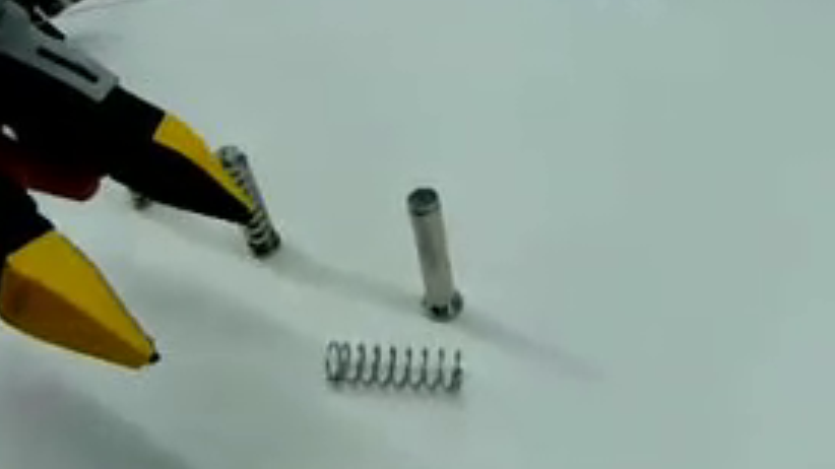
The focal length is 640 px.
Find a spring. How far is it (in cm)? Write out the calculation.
Location: (403, 370)
Edges: (323, 362), (460, 371)
Size in the image = sqrt((460 - 323)^2 + (371 - 362)^2) = 137 px
True size ≈ 5.4 cm
Distance = focal length * true size / size in the image = 640 * 5.4 / 137 = 25.2 cm
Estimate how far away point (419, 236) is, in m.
0.232
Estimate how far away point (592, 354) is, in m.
0.225
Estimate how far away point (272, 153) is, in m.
0.381
